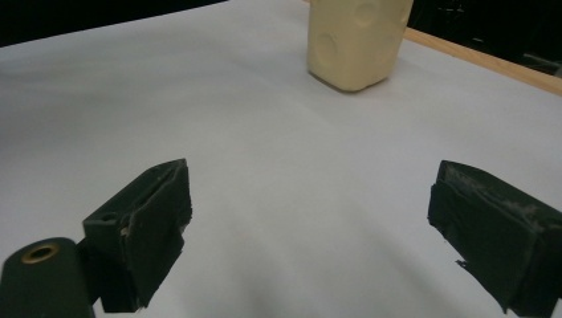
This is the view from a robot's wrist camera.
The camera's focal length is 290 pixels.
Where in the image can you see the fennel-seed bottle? I can't spot any fennel-seed bottle.
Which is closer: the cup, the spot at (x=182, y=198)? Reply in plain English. The spot at (x=182, y=198), by the look of it.
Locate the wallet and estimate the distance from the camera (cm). This photo doesn't show any wallet.
